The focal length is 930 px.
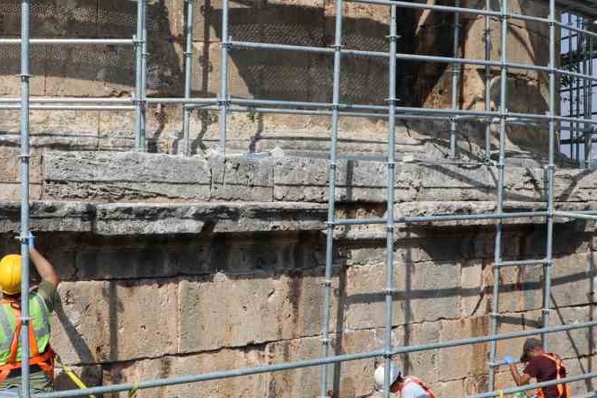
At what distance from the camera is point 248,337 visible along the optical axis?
20.1 ft

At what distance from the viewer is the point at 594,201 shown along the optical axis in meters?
8.56

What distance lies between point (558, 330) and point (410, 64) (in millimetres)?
3709

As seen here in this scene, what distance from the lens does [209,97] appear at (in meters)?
7.49

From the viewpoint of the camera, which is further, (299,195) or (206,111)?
(206,111)

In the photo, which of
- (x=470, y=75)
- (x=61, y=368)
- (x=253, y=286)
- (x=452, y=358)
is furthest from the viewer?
(x=470, y=75)

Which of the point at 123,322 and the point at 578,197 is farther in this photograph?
the point at 578,197

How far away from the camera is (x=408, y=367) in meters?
7.00

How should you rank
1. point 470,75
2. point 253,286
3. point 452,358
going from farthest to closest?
point 470,75 > point 452,358 > point 253,286

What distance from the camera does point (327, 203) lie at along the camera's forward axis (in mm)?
6443

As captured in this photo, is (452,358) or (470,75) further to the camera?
(470,75)

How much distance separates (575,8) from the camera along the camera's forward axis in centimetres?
1023

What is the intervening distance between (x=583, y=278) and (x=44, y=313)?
5.18m

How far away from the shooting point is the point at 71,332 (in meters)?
5.42

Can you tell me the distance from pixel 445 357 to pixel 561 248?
5.32 ft

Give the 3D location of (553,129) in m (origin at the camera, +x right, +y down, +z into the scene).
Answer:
(2.27, -0.63, 8.53)

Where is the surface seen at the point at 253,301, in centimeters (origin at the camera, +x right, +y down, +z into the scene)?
(-30, 66, 615)

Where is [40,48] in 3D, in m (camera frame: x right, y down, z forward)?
(-2.06, -1.20, 7.27)

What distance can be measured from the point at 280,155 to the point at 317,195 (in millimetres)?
397

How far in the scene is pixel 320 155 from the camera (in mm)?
7616

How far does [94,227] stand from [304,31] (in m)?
3.31

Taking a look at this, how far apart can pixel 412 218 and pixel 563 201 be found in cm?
221

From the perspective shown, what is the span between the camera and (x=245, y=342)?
20.1 feet
